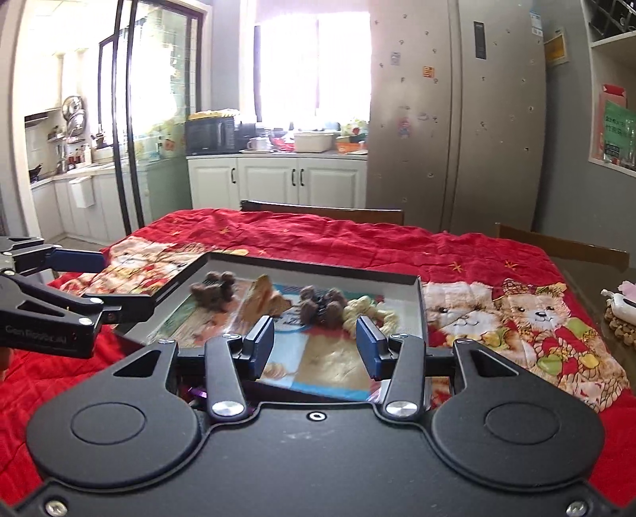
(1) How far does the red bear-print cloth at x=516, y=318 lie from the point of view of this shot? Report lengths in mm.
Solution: ~332 millimetres
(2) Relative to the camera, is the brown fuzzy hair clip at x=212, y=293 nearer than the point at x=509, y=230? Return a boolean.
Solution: True
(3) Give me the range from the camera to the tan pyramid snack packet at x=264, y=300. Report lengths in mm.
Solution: ~337 millimetres
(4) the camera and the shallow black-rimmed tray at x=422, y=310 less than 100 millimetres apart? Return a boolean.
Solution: False
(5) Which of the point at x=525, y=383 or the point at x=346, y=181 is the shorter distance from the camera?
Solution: The point at x=525, y=383
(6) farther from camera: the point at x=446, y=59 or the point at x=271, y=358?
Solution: The point at x=446, y=59
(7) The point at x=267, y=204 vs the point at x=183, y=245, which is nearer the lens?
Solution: The point at x=183, y=245
